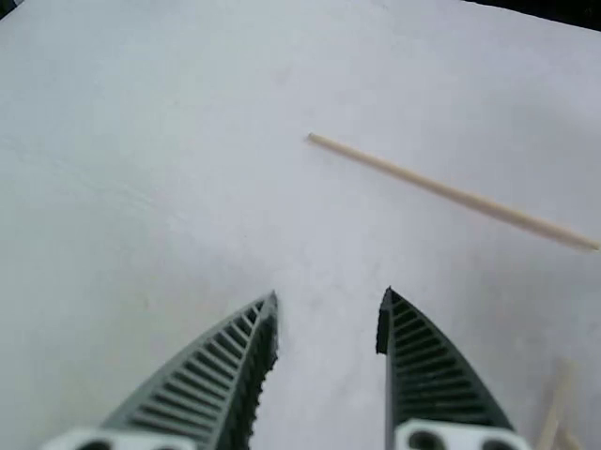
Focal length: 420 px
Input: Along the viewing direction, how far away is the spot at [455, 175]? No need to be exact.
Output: About 27 cm
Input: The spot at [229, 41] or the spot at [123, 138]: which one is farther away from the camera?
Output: The spot at [229, 41]
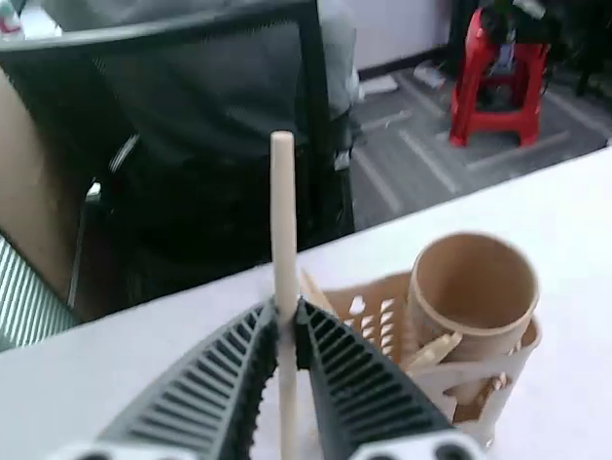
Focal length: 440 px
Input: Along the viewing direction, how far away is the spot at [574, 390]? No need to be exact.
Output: About 38 cm
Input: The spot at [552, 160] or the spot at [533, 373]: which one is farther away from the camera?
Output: The spot at [552, 160]
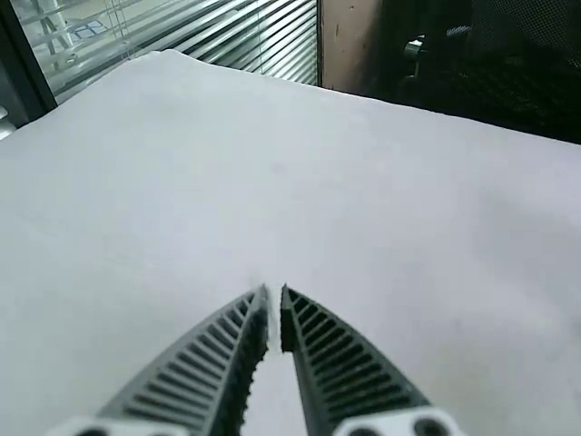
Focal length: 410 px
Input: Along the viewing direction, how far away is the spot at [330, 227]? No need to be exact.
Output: About 31 cm
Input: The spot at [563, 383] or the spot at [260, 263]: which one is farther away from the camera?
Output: The spot at [260, 263]
